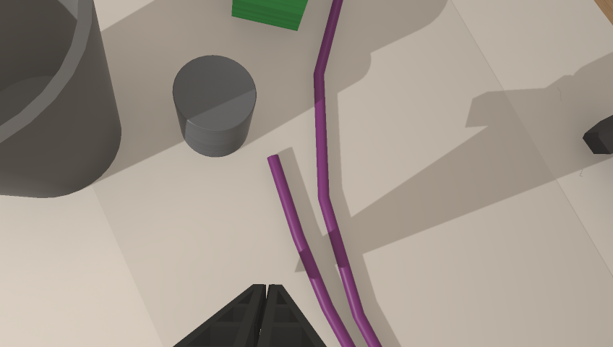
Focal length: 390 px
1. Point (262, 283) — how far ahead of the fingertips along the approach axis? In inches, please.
0.5in
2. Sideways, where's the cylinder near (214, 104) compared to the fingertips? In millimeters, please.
19mm to the left
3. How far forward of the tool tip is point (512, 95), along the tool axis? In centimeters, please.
7.1cm
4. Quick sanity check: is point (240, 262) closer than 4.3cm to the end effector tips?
yes
